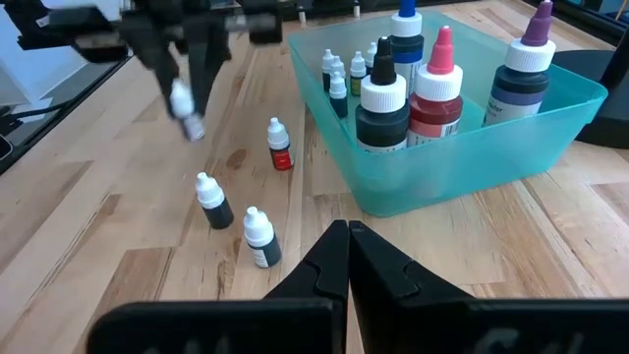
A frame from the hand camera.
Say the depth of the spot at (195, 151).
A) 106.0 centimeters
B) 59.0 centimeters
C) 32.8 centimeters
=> C
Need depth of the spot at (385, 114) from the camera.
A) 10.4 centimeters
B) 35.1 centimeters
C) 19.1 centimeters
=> C
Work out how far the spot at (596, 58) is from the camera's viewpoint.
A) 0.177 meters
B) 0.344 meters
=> B
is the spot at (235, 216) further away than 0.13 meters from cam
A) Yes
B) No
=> A
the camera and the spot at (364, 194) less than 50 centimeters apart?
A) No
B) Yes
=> B
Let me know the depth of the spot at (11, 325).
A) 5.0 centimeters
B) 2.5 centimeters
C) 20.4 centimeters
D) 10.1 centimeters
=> C
